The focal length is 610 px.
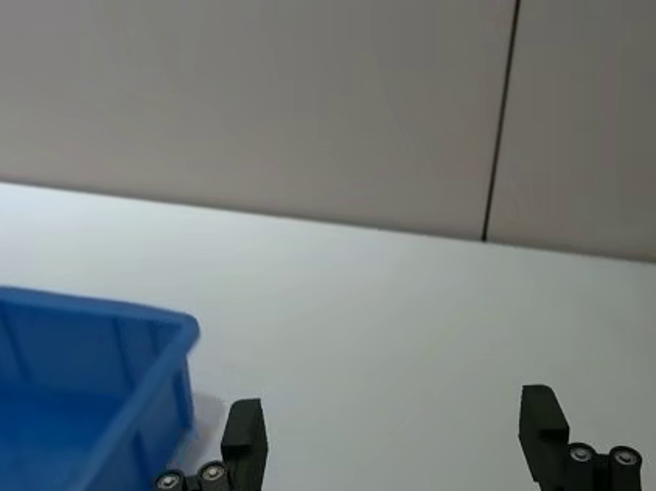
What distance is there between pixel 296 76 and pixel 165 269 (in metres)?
0.202

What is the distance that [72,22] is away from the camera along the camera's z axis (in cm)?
56.0

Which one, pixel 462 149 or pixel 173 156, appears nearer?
pixel 462 149

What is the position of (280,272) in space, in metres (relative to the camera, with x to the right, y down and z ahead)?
(-0.039, 0.023, 0.525)

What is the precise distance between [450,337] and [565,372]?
0.085 m

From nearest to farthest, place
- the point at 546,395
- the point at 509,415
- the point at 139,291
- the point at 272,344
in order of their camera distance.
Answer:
the point at 546,395 → the point at 509,415 → the point at 272,344 → the point at 139,291

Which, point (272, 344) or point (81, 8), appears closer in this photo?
point (272, 344)

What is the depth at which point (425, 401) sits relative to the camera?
1.316 ft

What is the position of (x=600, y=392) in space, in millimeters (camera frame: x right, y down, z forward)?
(186, 100, 402)

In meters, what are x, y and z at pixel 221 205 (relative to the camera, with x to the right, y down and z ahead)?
(-0.106, -0.040, 0.626)

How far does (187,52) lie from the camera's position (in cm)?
55.2

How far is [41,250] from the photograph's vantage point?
55.1cm

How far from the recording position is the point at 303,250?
21.74 inches

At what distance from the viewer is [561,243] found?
0.559 m

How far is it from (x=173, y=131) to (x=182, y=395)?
31.2cm

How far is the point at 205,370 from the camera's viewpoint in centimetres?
42.8

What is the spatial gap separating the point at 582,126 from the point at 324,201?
245 millimetres

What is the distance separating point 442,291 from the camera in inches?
19.64

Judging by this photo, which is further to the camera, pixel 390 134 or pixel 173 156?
pixel 173 156

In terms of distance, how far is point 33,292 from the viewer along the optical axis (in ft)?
1.259

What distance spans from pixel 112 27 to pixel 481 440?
46.0cm

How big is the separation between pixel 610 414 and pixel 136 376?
0.996ft

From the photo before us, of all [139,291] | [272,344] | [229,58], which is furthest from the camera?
[229,58]
